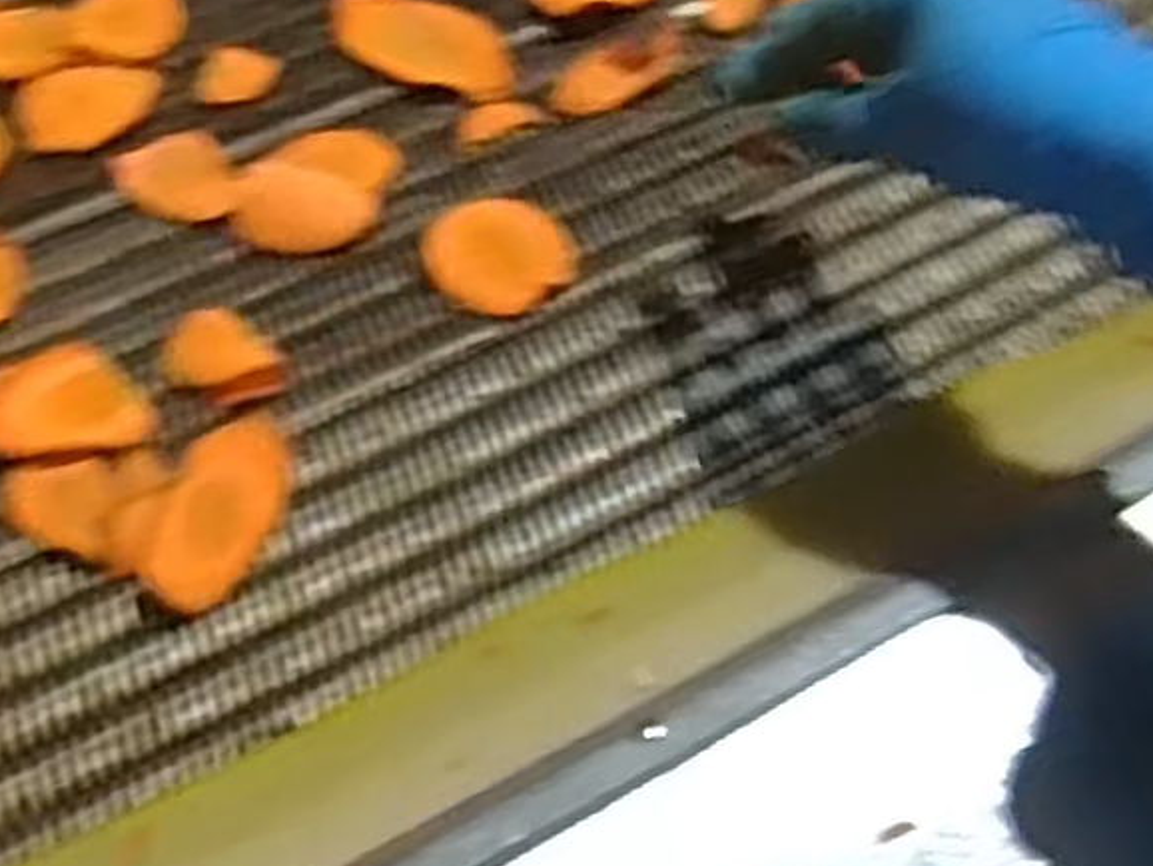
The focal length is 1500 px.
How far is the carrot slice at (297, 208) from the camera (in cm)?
54.3
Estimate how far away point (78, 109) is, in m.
0.56
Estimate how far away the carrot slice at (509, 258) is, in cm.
54.0
